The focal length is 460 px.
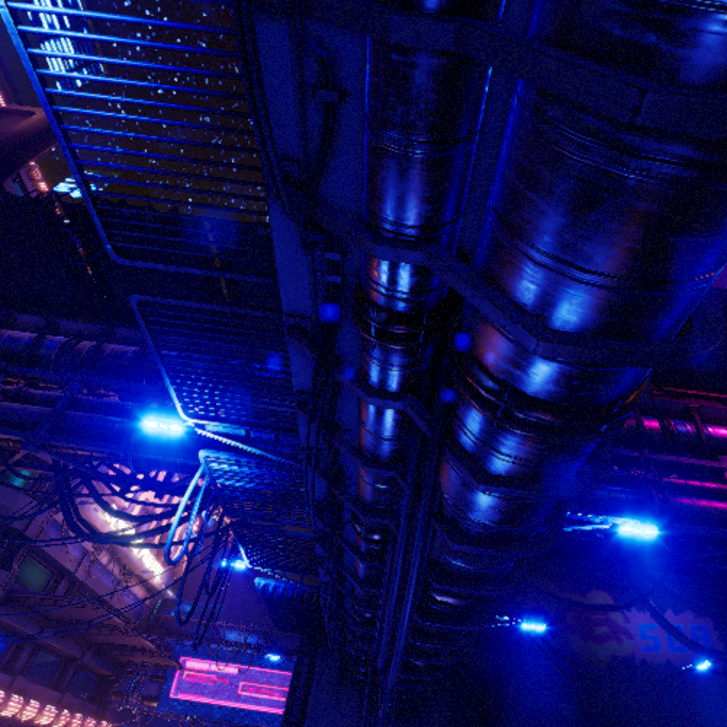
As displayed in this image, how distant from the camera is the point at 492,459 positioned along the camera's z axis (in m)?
4.53

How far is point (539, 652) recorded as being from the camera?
2198 centimetres

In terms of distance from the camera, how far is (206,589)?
1100cm

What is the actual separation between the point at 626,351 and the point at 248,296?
13.6 meters

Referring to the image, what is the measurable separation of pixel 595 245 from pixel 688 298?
0.85 metres

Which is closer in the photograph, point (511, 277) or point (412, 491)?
point (511, 277)

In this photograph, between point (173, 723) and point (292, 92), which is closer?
point (292, 92)

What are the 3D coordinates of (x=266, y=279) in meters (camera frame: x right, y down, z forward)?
(-1.19, -1.05, 5.91)

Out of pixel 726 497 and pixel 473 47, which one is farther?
pixel 726 497

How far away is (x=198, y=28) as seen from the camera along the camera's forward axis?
159 inches

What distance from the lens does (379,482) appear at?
22.4 feet

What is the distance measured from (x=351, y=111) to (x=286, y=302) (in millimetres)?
2384

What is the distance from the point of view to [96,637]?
89.6ft

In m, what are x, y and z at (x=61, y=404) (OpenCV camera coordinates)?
(-8.82, 1.20, 14.45)

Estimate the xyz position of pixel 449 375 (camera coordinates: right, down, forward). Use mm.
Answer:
(887, 117, 4653)

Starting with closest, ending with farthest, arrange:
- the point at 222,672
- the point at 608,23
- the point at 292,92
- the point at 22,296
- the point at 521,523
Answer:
1. the point at 608,23
2. the point at 292,92
3. the point at 521,523
4. the point at 22,296
5. the point at 222,672

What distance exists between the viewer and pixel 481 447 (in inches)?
179

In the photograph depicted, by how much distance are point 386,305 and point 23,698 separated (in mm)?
28970

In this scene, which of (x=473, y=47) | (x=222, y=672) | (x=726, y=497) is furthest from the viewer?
(x=222, y=672)

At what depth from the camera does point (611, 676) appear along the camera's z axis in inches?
801

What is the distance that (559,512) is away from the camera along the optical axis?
5.86 metres

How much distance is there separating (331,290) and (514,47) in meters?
3.48

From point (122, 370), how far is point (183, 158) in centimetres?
1268
